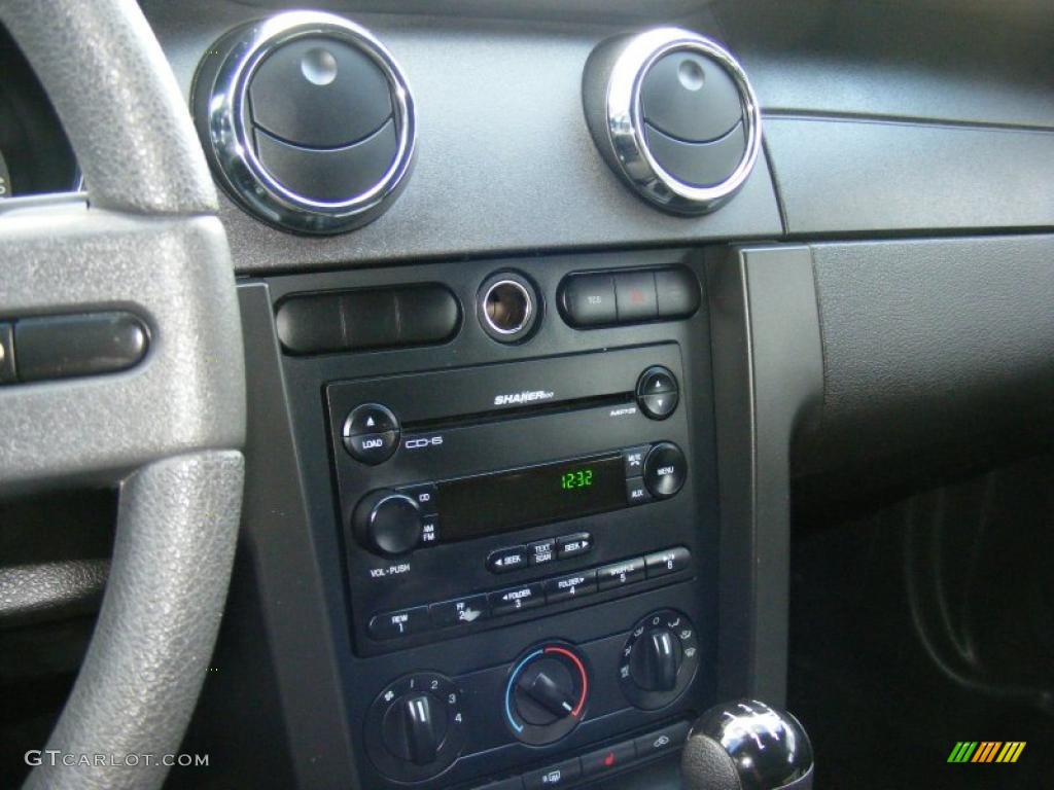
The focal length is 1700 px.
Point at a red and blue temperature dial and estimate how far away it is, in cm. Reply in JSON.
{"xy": [546, 694], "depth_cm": 88.8}
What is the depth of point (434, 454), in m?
0.846
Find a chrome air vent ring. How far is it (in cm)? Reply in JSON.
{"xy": [307, 121], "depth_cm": 77.9}
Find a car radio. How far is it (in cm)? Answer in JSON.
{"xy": [510, 492], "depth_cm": 86.6}
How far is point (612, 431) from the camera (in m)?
0.896
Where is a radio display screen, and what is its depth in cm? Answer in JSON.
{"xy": [530, 496], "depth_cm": 87.2}
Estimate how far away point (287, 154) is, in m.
0.775
